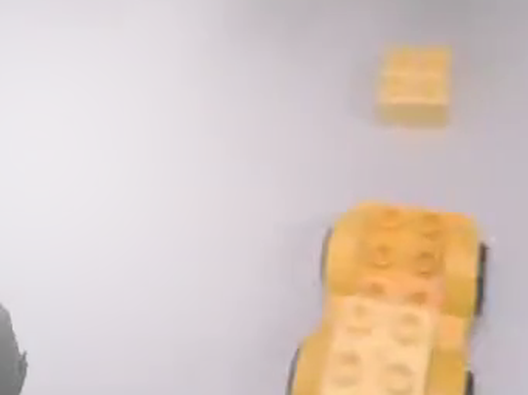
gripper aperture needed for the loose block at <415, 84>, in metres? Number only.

0.035

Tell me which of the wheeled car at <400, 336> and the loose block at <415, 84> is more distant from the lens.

loose block

